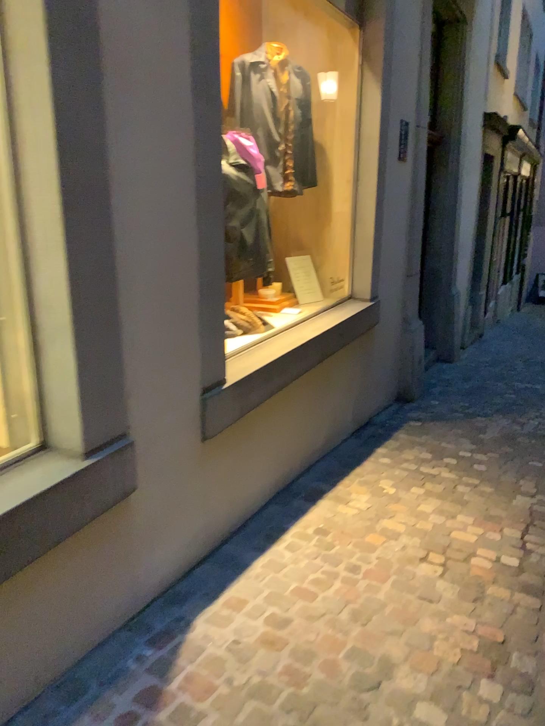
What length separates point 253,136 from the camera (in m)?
3.62

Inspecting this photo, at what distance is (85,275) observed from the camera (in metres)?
1.66

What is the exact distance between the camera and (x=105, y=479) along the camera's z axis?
5.83 feet

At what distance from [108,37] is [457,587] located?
2.26m

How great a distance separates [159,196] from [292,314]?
5.87 ft

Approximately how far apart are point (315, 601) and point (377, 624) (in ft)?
0.77

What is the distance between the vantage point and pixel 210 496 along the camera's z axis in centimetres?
245

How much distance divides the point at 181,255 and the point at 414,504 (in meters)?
1.85

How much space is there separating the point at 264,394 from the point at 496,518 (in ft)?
4.44

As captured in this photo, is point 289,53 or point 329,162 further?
point 329,162

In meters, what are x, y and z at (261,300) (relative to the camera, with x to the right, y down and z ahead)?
(-0.06, -0.34, 3.74)

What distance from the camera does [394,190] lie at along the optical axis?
14.1 ft

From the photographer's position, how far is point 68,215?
160cm

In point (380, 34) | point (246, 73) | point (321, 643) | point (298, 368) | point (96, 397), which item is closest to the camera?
point (96, 397)

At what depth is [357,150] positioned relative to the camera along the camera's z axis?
3.95 metres

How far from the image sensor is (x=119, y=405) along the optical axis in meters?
1.81

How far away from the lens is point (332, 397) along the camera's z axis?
373 cm

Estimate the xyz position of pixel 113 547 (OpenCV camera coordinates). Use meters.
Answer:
(-0.50, 0.61, 1.90)

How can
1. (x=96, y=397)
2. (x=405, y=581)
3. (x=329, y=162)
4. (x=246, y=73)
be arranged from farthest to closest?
1. (x=329, y=162)
2. (x=246, y=73)
3. (x=405, y=581)
4. (x=96, y=397)

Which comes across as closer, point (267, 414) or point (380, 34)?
point (267, 414)

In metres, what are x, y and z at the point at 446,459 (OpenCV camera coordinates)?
(1.11, 0.67, 3.83)

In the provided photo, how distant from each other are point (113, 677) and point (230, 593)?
550 mm
